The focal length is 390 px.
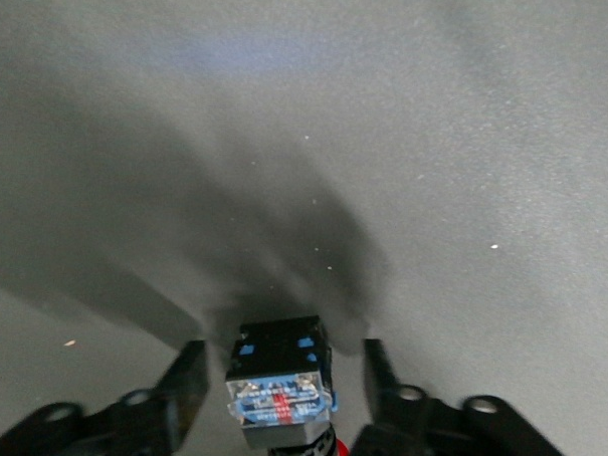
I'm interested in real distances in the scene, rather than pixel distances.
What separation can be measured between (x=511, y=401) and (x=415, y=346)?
0.059 m

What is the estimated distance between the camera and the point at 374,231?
139mm

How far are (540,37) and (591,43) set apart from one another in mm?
15

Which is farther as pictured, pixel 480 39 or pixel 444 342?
pixel 444 342

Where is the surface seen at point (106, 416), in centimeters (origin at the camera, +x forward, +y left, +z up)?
(11.3, 5.7, -5.5)

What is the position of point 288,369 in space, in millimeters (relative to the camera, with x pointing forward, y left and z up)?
(127, 5, -46)

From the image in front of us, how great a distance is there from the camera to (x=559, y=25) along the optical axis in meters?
0.107

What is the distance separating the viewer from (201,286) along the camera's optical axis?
15.2 cm

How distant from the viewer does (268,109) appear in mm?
120

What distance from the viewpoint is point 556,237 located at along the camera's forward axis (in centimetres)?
13.8

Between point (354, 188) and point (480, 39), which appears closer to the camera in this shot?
point (480, 39)

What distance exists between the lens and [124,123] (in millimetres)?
124

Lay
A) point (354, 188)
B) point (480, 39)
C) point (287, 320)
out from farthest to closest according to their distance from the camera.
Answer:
point (287, 320)
point (354, 188)
point (480, 39)

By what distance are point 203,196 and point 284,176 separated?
0.096ft

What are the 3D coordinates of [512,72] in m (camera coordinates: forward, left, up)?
(0.113, -0.062, 0.046)

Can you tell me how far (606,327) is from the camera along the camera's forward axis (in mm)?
156

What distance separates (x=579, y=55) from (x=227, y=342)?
0.520 ft

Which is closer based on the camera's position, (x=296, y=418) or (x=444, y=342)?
(x=296, y=418)

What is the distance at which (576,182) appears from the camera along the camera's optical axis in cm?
12.8

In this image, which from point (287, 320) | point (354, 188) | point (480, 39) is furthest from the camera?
point (287, 320)

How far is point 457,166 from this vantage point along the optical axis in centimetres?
12.7

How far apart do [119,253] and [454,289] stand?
0.421ft

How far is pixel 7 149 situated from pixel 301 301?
11.4 centimetres
